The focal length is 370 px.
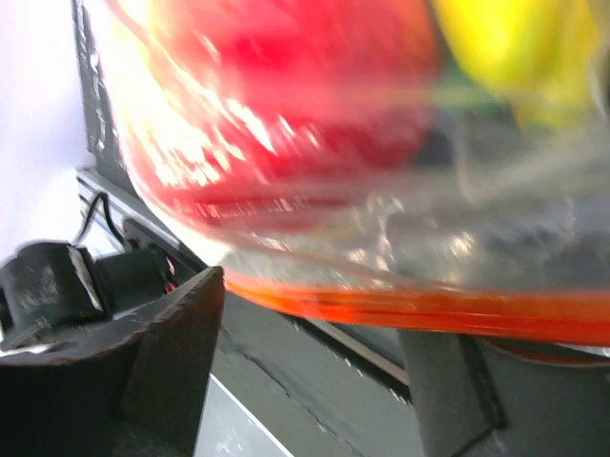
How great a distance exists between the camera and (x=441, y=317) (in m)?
0.097

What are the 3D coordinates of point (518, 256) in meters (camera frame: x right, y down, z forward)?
(0.089, 0.010, 0.157)

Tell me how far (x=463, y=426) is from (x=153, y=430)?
2.74 inches

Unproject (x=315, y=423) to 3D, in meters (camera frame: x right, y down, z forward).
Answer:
(0.005, 0.140, 0.273)

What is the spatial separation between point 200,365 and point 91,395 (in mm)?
60

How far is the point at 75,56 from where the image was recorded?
49.7 cm

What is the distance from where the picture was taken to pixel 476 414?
0.244ft

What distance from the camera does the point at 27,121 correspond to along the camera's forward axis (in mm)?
528

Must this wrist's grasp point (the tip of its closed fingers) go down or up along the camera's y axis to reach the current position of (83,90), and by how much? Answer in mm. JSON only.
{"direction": "up", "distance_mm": 212}

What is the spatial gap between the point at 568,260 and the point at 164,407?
0.152 m

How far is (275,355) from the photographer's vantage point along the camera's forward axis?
0.966 feet

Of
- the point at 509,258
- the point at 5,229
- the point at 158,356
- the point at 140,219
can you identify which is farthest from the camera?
the point at 5,229

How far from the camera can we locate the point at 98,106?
1.545 ft

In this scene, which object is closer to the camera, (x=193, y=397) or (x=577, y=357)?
(x=577, y=357)

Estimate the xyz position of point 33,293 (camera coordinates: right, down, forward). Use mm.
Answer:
(-223, 50, 300)

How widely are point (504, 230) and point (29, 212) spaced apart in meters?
0.662

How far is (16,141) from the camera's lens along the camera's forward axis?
0.528m

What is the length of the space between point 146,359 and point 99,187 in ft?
1.745

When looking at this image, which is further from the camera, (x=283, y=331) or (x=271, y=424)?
(x=271, y=424)

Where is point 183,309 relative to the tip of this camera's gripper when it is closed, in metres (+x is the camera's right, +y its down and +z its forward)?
(-0.033, 0.002, -0.045)

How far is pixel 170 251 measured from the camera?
0.391 metres

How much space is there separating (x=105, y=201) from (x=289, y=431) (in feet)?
1.319

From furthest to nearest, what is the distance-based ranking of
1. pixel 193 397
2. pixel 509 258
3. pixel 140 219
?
pixel 140 219 > pixel 509 258 > pixel 193 397

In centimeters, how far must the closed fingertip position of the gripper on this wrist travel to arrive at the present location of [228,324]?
21.1

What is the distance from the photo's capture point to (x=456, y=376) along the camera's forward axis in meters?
0.084

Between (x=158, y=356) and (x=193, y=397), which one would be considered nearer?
(x=158, y=356)

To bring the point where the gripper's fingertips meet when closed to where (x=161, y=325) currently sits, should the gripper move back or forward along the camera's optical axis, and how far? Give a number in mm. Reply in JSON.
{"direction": "back", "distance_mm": 58}
